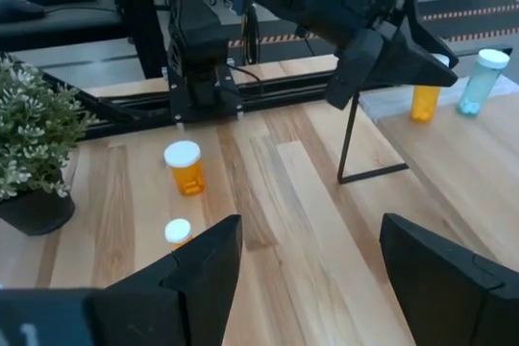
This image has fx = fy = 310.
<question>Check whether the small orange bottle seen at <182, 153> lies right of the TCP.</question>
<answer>no</answer>
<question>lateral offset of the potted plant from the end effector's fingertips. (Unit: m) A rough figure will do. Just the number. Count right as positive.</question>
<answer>-0.26</answer>
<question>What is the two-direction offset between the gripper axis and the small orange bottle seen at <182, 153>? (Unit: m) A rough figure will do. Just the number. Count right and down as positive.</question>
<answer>(-0.15, 0.06)</answer>
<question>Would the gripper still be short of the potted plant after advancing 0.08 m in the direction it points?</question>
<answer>yes</answer>
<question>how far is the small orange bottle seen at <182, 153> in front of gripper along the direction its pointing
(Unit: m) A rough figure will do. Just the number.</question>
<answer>0.29</answer>
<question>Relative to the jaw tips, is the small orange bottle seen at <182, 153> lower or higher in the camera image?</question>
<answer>higher</answer>
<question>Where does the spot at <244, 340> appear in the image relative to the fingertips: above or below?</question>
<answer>below</answer>
